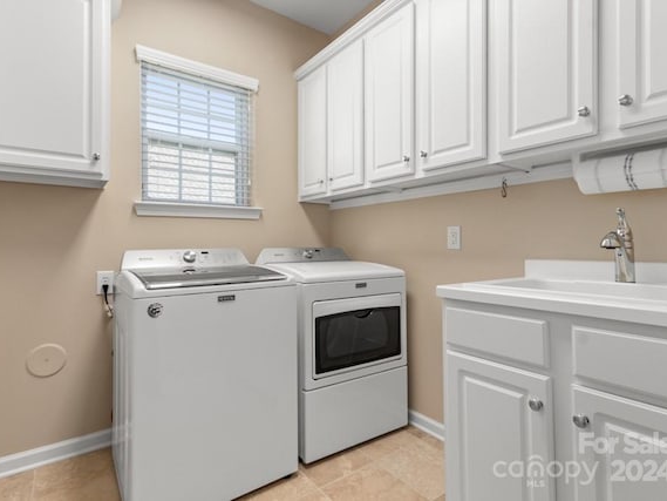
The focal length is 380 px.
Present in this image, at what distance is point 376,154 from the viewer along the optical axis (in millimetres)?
2073

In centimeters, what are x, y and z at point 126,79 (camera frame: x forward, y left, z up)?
(204, 114, 94)

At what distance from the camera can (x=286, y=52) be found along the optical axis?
267cm

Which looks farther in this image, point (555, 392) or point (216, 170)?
point (216, 170)

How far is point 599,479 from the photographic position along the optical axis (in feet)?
3.40

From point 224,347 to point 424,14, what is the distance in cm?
175

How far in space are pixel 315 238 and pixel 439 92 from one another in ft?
4.62

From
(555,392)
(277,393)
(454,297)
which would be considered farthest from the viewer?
(277,393)

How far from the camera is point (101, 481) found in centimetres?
171

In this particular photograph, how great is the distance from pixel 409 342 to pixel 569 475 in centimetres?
124

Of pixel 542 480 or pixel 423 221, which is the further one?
pixel 423 221

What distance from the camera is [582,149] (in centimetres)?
137

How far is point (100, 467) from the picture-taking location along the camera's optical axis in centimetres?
182

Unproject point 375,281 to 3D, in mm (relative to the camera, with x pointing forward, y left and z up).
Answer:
(2098, -232, -169)

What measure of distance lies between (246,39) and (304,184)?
1017 mm

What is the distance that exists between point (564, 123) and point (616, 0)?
37 centimetres

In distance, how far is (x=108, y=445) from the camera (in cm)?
202

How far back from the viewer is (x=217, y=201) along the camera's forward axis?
239cm

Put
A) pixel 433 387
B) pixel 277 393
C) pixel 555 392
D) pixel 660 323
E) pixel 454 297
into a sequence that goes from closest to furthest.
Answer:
1. pixel 660 323
2. pixel 555 392
3. pixel 454 297
4. pixel 277 393
5. pixel 433 387

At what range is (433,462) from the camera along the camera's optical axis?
1.89m

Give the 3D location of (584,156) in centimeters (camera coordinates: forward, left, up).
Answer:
(146, -95, 36)

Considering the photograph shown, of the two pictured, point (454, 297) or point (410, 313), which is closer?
point (454, 297)

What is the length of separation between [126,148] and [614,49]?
7.22ft
